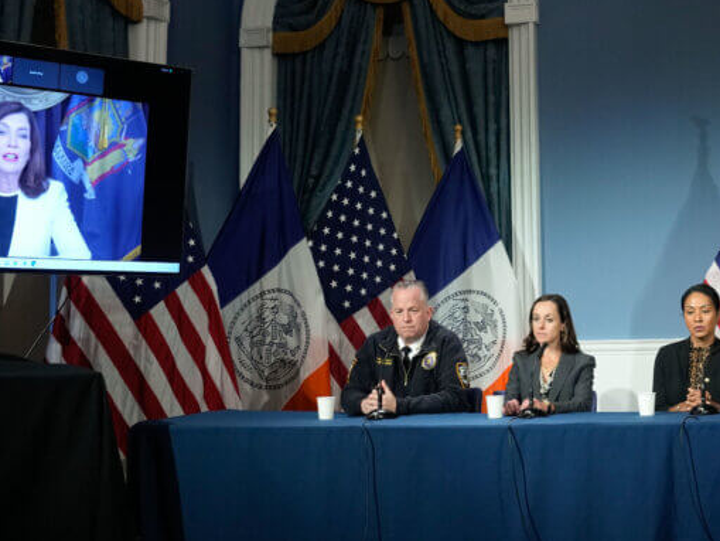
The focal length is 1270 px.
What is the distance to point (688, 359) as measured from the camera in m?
5.29

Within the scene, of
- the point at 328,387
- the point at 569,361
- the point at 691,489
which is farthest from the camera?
the point at 328,387

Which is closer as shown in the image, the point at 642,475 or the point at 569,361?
the point at 642,475

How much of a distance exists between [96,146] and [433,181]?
2539 millimetres

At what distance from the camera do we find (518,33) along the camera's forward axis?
710cm

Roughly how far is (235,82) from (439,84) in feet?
4.24

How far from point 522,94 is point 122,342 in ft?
8.70

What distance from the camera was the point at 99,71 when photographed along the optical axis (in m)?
5.31

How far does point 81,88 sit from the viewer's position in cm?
525

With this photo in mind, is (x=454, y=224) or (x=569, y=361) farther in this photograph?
(x=454, y=224)

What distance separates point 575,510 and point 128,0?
12.3 feet

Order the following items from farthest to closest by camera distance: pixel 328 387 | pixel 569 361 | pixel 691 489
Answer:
pixel 328 387, pixel 569 361, pixel 691 489

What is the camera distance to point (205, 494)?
16.0 feet

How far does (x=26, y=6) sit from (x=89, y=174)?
114cm

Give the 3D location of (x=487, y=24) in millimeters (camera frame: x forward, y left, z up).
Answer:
(7119, -718, 1393)

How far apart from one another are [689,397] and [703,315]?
0.71 m

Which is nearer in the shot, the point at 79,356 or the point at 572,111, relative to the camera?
the point at 79,356

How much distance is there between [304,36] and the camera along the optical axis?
24.6ft

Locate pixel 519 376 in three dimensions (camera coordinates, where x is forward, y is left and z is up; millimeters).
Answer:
(5291, -665, -438)

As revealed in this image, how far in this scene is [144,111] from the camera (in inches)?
216

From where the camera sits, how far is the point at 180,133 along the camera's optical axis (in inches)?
220

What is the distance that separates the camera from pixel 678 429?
428 centimetres

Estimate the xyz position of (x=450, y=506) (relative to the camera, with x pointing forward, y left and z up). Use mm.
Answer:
(4535, -323, -823)
